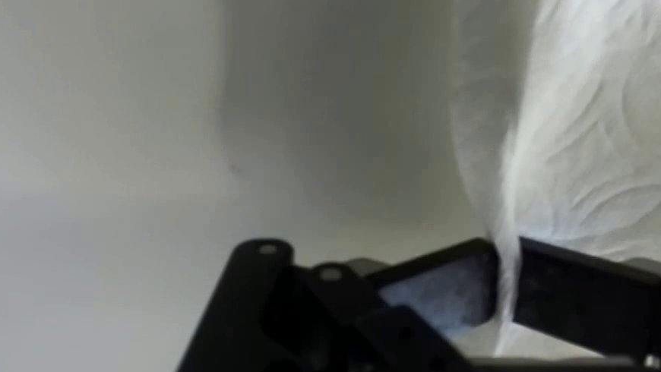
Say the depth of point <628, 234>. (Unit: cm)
16.1 centimetres
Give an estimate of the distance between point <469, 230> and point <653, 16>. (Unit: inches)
2.8 inches
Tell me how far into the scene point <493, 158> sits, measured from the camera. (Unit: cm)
14.6 centimetres
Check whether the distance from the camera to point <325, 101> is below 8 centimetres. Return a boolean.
False
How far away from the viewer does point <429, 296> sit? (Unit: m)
0.121 metres
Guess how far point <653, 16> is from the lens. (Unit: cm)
13.5 centimetres
